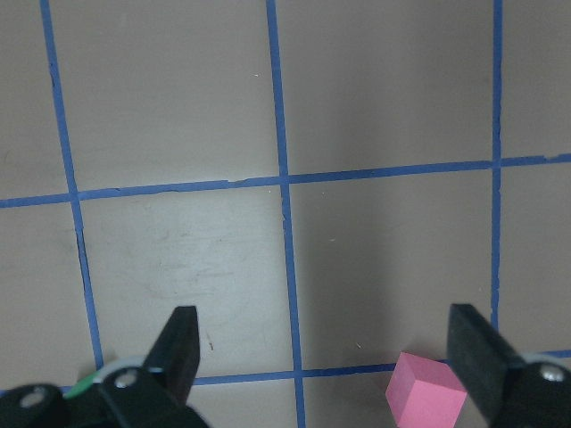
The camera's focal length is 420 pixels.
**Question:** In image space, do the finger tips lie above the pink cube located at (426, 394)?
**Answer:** yes

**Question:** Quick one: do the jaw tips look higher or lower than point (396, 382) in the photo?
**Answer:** higher

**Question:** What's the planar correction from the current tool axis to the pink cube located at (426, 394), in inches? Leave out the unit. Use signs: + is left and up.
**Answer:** (-5.0, -8.3)

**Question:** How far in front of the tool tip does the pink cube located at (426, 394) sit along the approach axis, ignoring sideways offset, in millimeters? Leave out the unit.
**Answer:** 251

